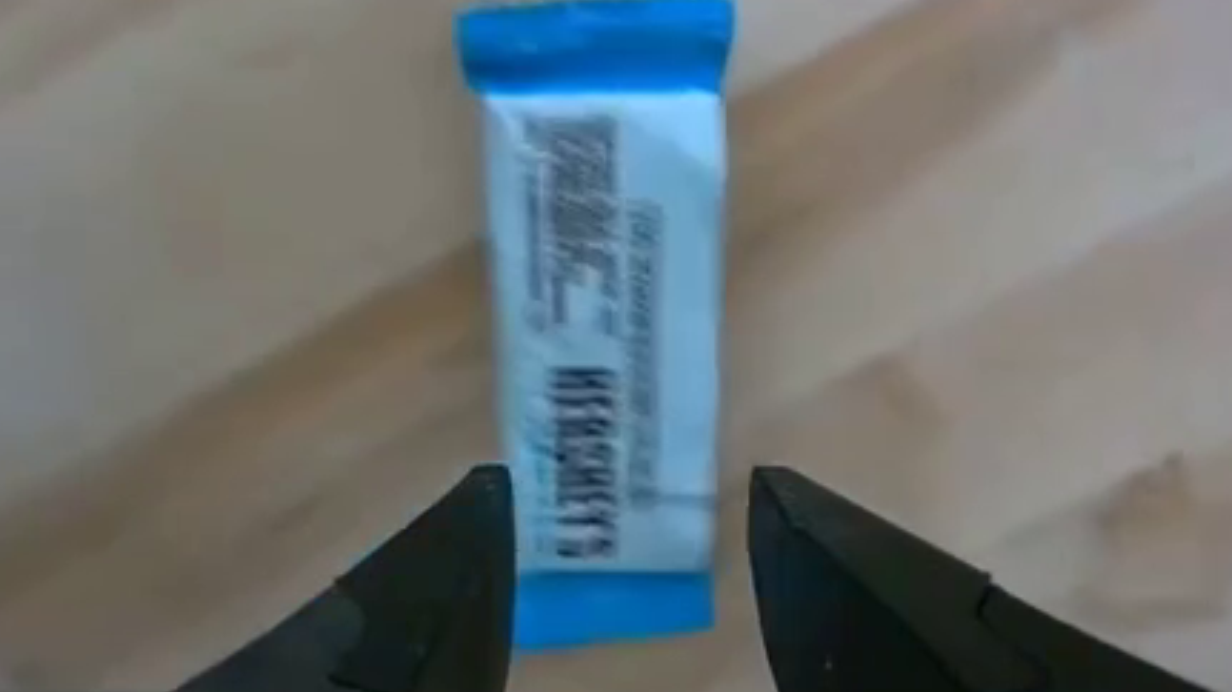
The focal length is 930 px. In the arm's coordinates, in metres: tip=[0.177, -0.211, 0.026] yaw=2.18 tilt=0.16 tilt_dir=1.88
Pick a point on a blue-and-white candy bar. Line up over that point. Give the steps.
Blue-and-white candy bar: pixel (601, 250)
Going straight down, the gripper lands at: (602, 424)
Offset right in the image: about 0.001 m
Offset up in the image: about 0.025 m
Image right, in the arm's axes = (cos(yaw), sin(yaw)) = (cos(2.18), sin(2.18)) = (-0.572, 0.820)
Image up, in the arm's axes = (-sin(yaw), cos(yaw)) = (-0.820, -0.572)
Move = offset right * image right + offset up * image up = 0.001 * (-0.572, 0.820) + 0.025 * (-0.820, -0.572) = (-0.021, -0.013) m
Target = tip + move = (0.177, -0.211) + (-0.021, -0.013) = (0.156, -0.224) m
Length of the move = sqrt((-0.021)^2 + (-0.013)^2) = 0.025 m
Already lined up (within 0.02 m)? 0.025 >= 0.02, so no
